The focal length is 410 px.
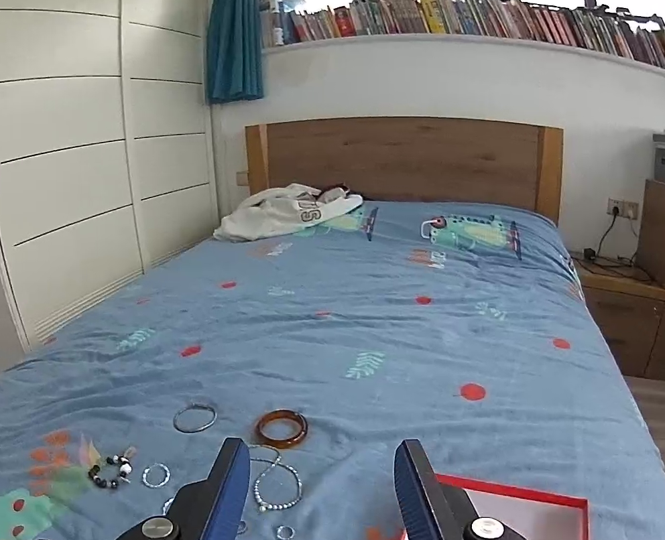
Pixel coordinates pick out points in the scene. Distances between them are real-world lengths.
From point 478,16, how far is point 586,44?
0.522 meters

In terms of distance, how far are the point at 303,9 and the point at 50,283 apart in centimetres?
183.2

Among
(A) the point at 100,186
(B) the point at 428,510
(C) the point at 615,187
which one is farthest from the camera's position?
(C) the point at 615,187

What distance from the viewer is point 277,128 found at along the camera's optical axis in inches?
81.51

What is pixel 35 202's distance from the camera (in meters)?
1.193

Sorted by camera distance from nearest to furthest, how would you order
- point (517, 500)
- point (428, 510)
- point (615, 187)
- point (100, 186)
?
point (428, 510), point (517, 500), point (100, 186), point (615, 187)

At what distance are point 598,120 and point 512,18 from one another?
617 millimetres

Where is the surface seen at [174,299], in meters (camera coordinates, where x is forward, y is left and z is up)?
(1.093, 0.439, -0.073)

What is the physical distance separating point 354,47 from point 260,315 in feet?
5.147

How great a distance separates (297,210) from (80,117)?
987 millimetres

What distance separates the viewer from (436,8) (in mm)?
1684

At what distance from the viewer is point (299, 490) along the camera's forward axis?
45.3 cm

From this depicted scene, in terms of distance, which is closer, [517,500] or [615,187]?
[517,500]

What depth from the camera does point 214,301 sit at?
3.461ft

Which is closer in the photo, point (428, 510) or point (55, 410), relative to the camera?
point (428, 510)

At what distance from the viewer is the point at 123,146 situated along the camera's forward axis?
1.607 metres

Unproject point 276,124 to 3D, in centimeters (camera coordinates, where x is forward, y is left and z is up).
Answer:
(206.7, 28.4, 76.9)

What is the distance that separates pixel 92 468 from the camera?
482 mm

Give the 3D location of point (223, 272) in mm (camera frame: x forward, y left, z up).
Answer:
(1288, 345, -2)

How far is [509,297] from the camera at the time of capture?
3.408 ft

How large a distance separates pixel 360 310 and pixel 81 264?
3.819 ft

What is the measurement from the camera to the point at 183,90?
196.7cm

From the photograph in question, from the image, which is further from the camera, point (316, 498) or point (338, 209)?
point (338, 209)
